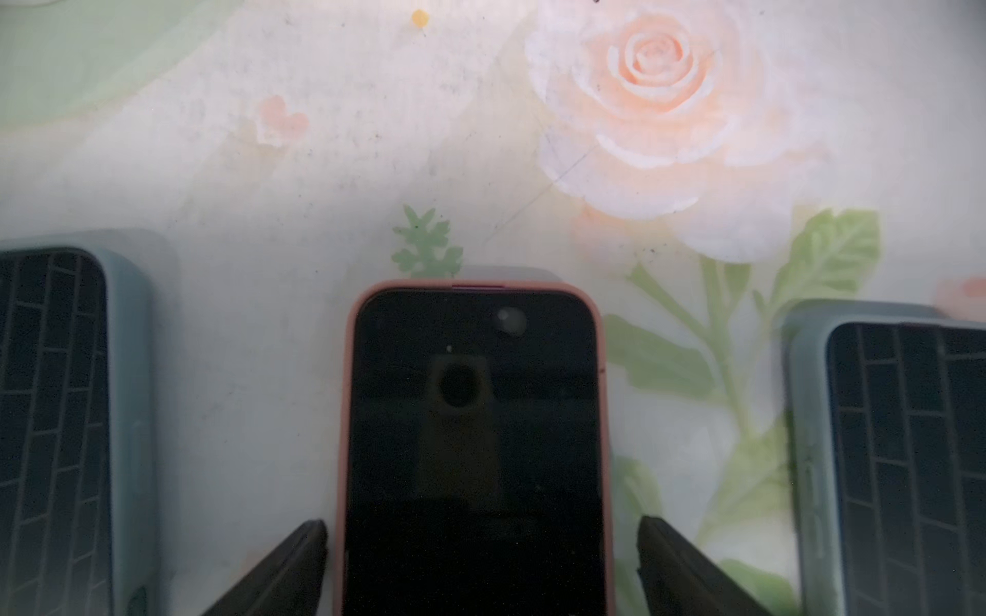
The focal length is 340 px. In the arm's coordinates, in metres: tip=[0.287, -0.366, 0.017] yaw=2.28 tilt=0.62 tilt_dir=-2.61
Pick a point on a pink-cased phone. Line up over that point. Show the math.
Pink-cased phone: at (467, 285)
Spot straight below the gripper: (481, 525)
Gap right in the image ≈ -0.005 m
Gap up in the image ≈ 0.062 m
Image right, in the arm's axes = (cos(yaw), sin(yaw)) = (cos(2.28), sin(2.28)) = (-0.651, 0.759)
Image up, in the arm's axes = (-sin(yaw), cos(yaw)) = (-0.759, -0.651)
Move = gap right · image right + gap up · image up = -0.005 · (-0.651, 0.759) + 0.062 · (-0.759, -0.651) = (-0.044, -0.044) m
Goal = tip + move = (0.287, -0.366) + (-0.044, -0.044) = (0.243, -0.410) m
Distance to move = √((-0.044)² + (-0.044)²) = 0.062 m
Lined up to begin with (within 0.02 m)? 0.062 ≥ 0.02, so no
